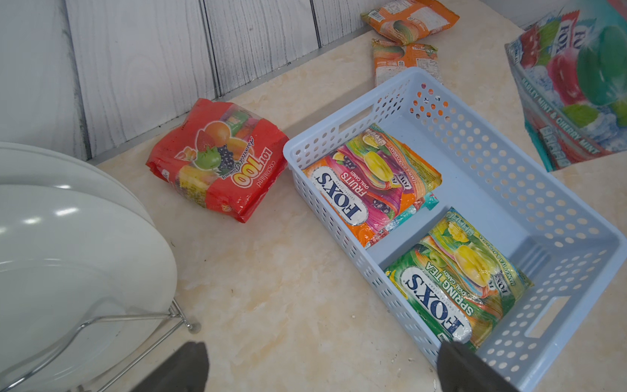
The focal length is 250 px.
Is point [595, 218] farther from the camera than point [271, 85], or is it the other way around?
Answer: point [271, 85]
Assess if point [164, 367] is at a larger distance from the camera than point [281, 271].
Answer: no
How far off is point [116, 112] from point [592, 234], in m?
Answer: ~0.652 m
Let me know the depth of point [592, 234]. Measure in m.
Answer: ~0.293 m
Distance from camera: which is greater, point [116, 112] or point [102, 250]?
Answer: point [116, 112]
